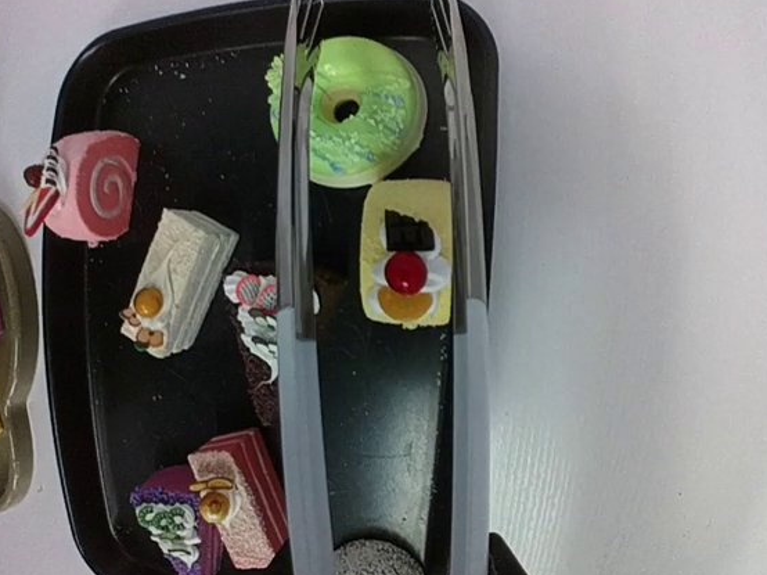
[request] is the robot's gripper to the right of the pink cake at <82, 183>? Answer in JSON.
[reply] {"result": true}
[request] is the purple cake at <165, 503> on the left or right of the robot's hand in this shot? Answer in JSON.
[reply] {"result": "left"}
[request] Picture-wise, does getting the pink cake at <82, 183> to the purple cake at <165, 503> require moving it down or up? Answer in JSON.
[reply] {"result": "down"}
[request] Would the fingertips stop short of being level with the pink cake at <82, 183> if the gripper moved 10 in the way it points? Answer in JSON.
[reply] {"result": false}
